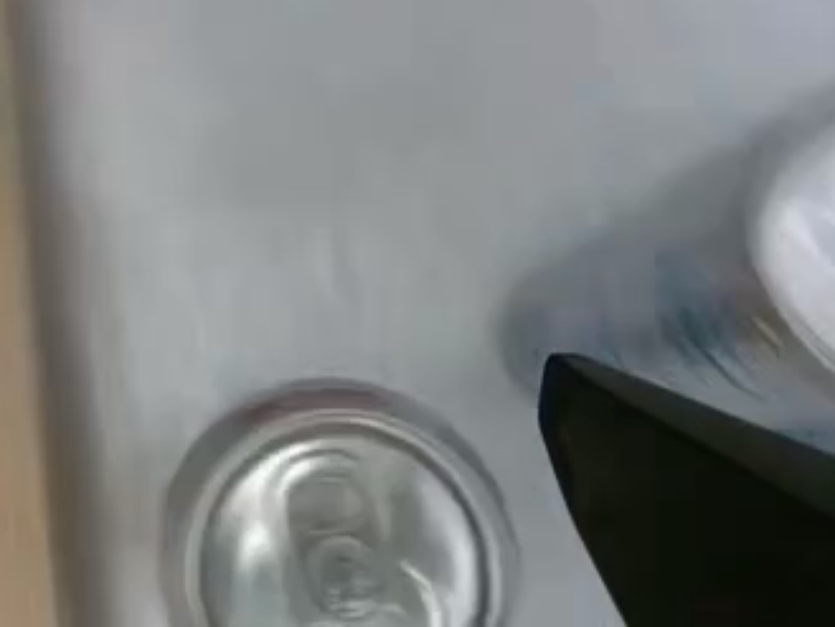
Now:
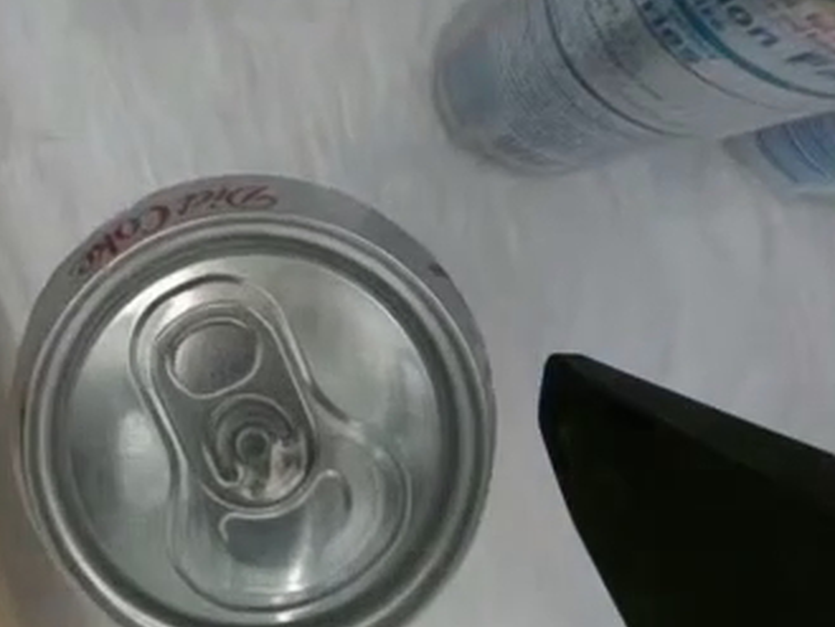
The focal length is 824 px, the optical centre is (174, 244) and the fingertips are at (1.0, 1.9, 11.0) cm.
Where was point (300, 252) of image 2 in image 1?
[397, 446]
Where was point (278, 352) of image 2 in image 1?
[373, 514]
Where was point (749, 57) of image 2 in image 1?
[727, 369]
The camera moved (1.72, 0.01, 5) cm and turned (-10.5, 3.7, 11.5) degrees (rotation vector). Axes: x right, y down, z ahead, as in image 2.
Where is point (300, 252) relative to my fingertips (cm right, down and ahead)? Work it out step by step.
Match in image 1: (397, 446)
Lens distortion: small
With the camera's turn undone = (397, 446) rotated by (10.5, -3.7, -11.5) degrees = (356, 249)
Parallax in x = 356 − 300 = 56 px
Pixels from centre = 356 − 174 = 182 px
Depth = (focal length × move right − pixels from centre × move ahead) / parallax = (824 × 1.72 − 182 × 5) / 56 = (1417.28 − 910) / 56 = 507.28 / 56 = 9.1 cm
Right of the camera = (x − centre x) × depth / focal length = (300 − 174) × 9.1 / 824 = 1.4 cm
Down from the camera = (y − centre y) × depth / focal length = (252 − 244) × 9.1 / 824 = 0.1 cm
Offset = (right, down, depth) − fingertips = (1.4, 0.1, 9.1) − (1.0, 1.9, 11.0) = (0.4, -1.8, -1.9) cm
Would the fingertips close on that exact spot? no
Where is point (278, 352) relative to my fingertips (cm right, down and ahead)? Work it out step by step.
Match in image 1: (373, 514)
Lens distortion: small
With the camera's turn undone = (373, 514) rotated by (10.5, -3.7, -11.5) degrees = (344, 316)
Parallax in x = 344 − 278 = 66 px
Pixels from centre = 344 − 174 = 170 px
Depth = (focal length × move right − pixels from centre × move ahead) / parallax = (824 × 1.72 − 170 × 5) / 66 = (1417.28 − 850) / 66 = 567.28 / 66 = 8.6 cm
Right of the camera = (x − centre x) × depth / focal length = (278 − 174) × 8.6 / 824 = 1.1 cm
Down from the camera = (y − centre y) × depth / focal length = (352 − 244) × 8.6 / 824 = 1.1 cm
Offset = (right, down, depth) − fingertips = (1.1, 1.1, 8.6) − (1.0, 1.9, 11.0) = (0.1, -0.8, -2.4) cm
Would the fingertips close on that exact spot? maybe
